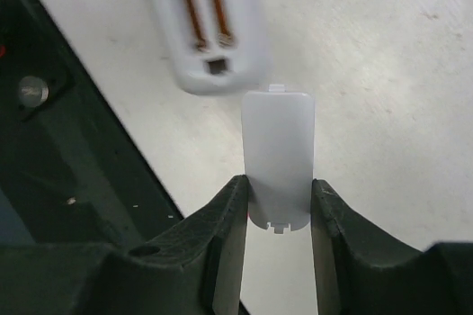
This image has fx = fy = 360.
The true width of the small white battery cover is 0.029 meters.
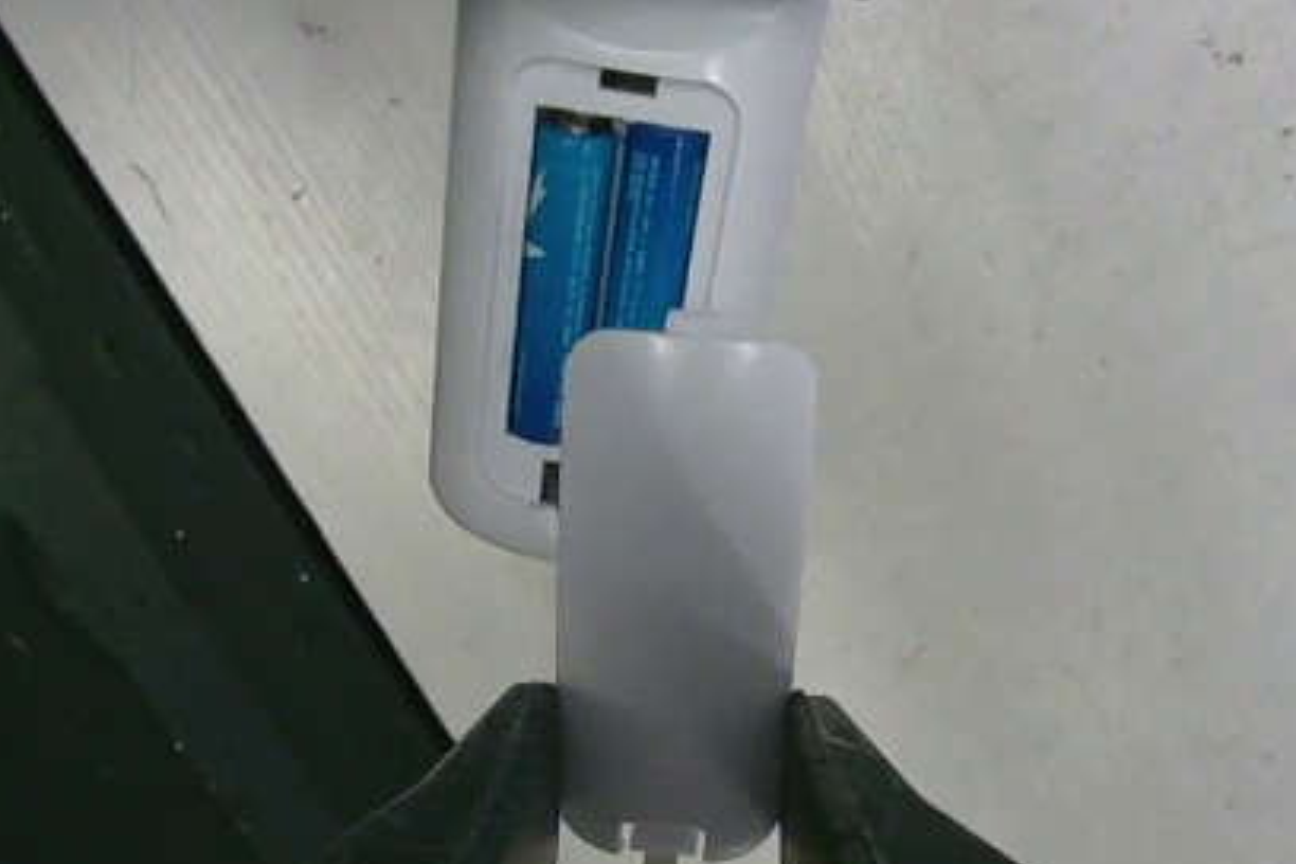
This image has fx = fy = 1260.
The true width of the blue battery at pixel (576, 150) is 0.010 meters.
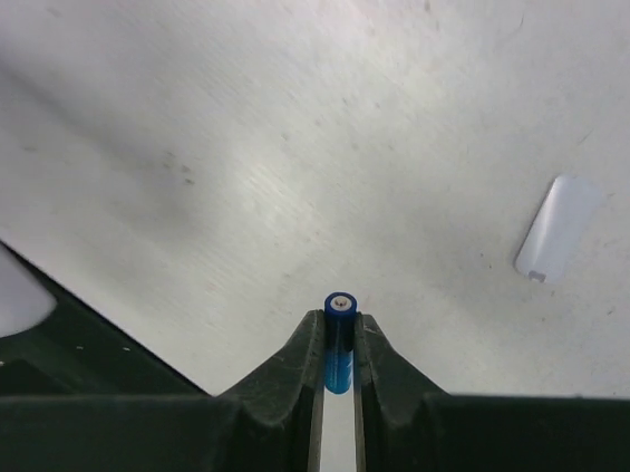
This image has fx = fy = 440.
The true width of the small white oblong cover at pixel (574, 198) is 0.029 meters.
